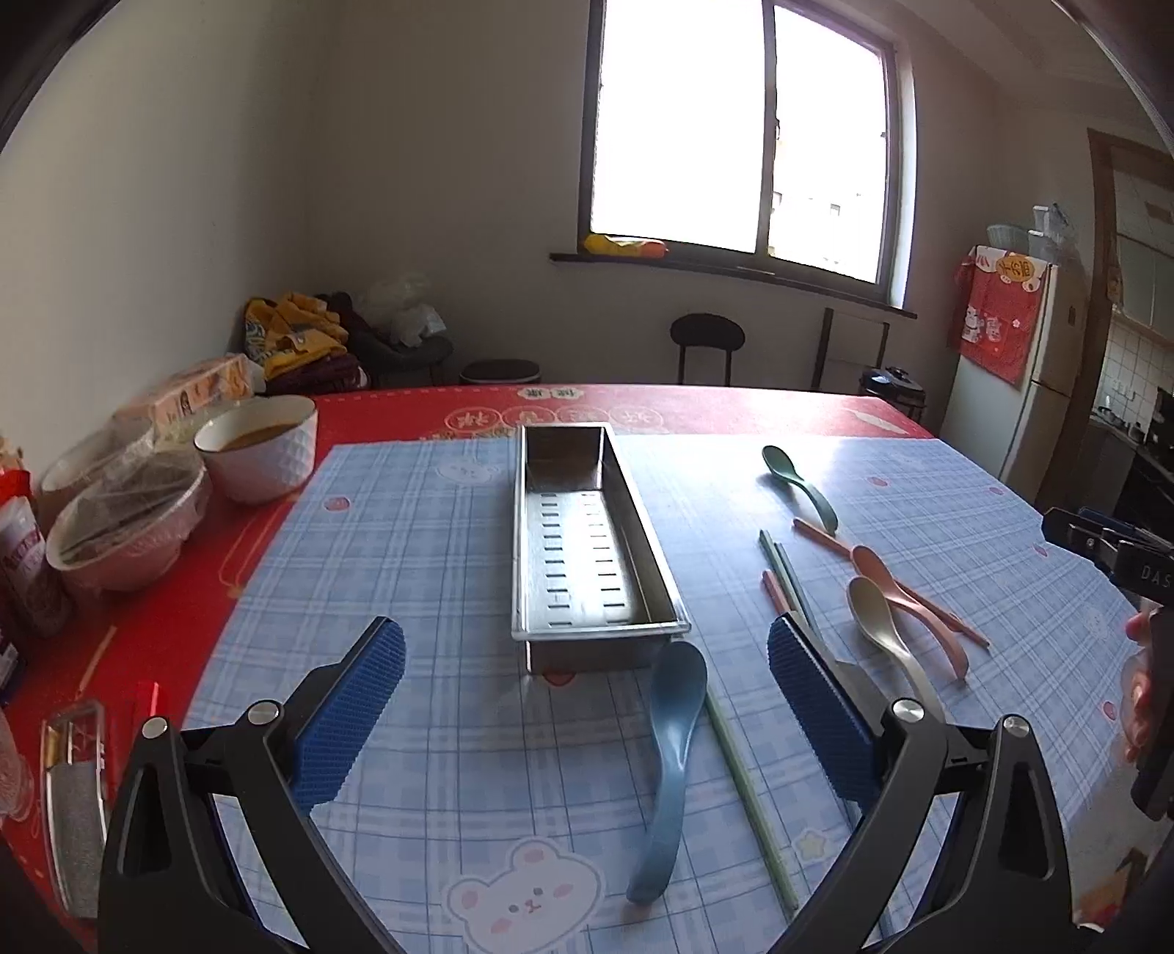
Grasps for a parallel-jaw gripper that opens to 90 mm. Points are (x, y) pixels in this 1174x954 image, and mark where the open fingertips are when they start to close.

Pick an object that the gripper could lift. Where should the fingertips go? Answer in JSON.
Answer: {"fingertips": [[602, 539], [665, 537]]}

